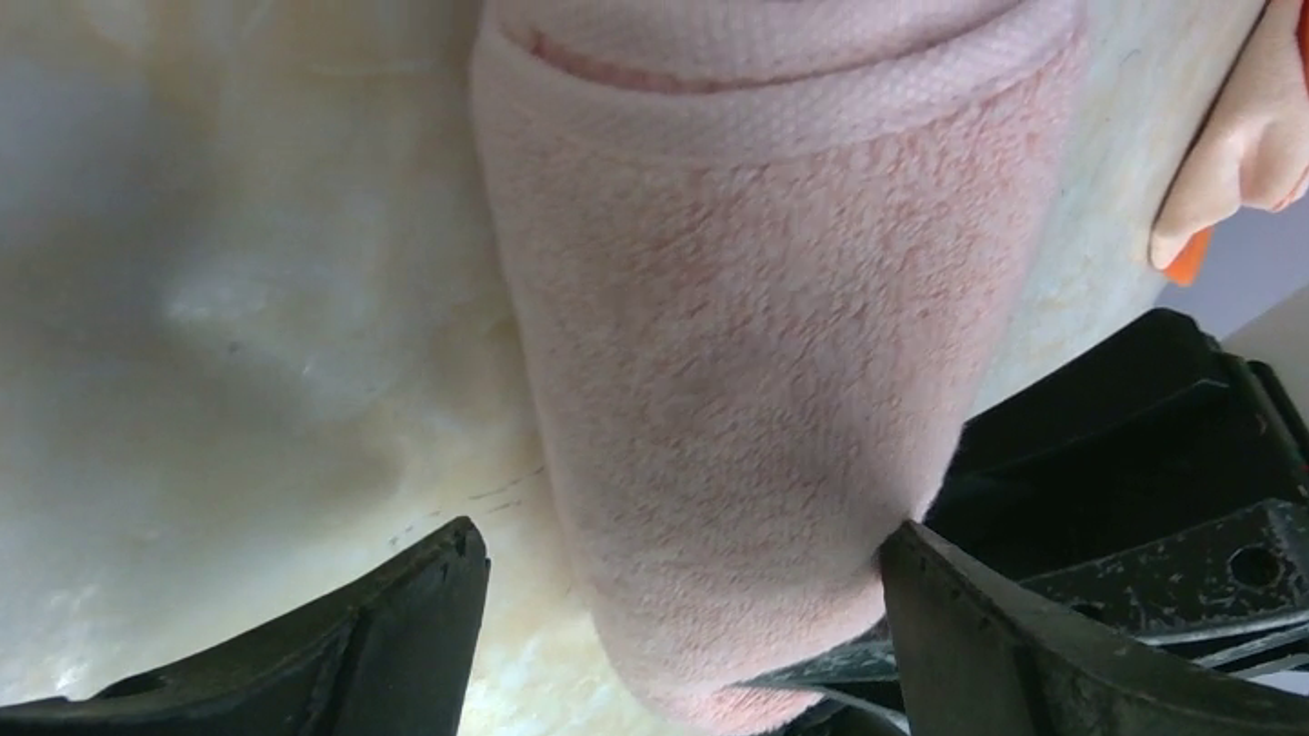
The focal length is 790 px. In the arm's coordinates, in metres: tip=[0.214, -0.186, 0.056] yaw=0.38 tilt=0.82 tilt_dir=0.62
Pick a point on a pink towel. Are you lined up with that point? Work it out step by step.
Pink towel: at (773, 162)
Going straight down, the gripper lands at: (529, 429)
Gap right in the image ≈ -0.003 m
Gap up in the image ≈ 0.078 m
Image right, in the arm's axes = (cos(yaw), sin(yaw)) = (cos(0.38), sin(0.38)) = (0.929, 0.371)
Image up, in the arm's axes = (-sin(yaw), cos(yaw)) = (-0.371, 0.929)
Move = gap right × image right + gap up × image up = -0.003 × (0.929, 0.371) + 0.078 × (-0.371, 0.929) = (-0.032, 0.071) m
New position = tip + move = (0.214, -0.186) + (-0.032, 0.071) = (0.182, -0.115) m
Distance to move = √((-0.032)² + 0.071²) = 0.078 m
Lined up (within 0.02 m)? 0.078 ≥ 0.02, so no
